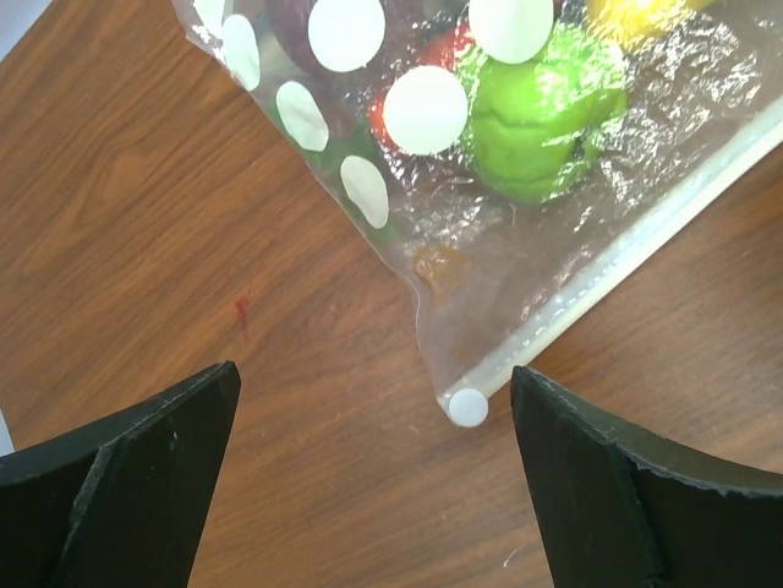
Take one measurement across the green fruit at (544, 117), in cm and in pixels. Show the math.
Actual size ≈ 5.0 cm
Edge pixels: (540, 52), (550, 198)
Size in pixels = √((550 - 540)² + (198 - 52)²) = 146 px
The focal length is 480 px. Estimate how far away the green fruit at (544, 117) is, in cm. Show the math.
Depth = focal length × actual size / size in pixels = 480 × 5.0 / 146 = 16.4 cm
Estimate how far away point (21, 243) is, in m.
0.364
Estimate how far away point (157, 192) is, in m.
0.317
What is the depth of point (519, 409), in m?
0.139
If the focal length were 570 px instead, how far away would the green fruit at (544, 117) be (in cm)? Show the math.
Depth = focal length × actual size / size in pixels = 570 × 5.0 / 146 = 19.5 cm
